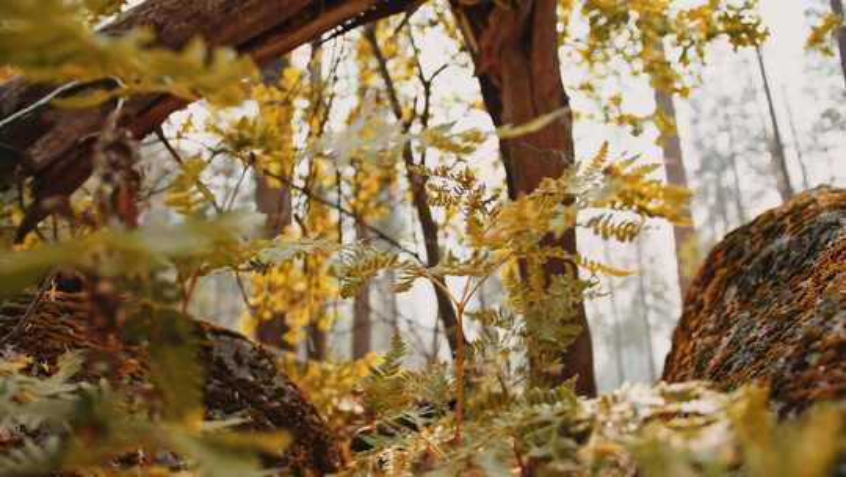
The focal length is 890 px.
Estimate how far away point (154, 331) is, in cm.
137.9
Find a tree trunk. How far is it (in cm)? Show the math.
Location: (419, 203)
Edges: (368, 27), (456, 350)
Size in pixels = sqrt((456 - 368)^2 + (350 - 27)^2) = 335 px
Real size: about 144.2 cm
Depth = focal length * real size / size in pixels = 890 * 144.2 / 335 = 383.1 cm
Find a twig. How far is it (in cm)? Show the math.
Location: (347, 214)
Edges: (262, 171), (423, 262)
Size in pixels = sqrt((423 - 262)^2 + (262 - 171)^2) = 185 px
Real size: about 58.6 cm
Depth = focal length * real size / size in pixels = 890 * 58.6 / 185 = 281.9 cm
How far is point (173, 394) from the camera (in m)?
1.352
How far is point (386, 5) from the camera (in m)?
2.742
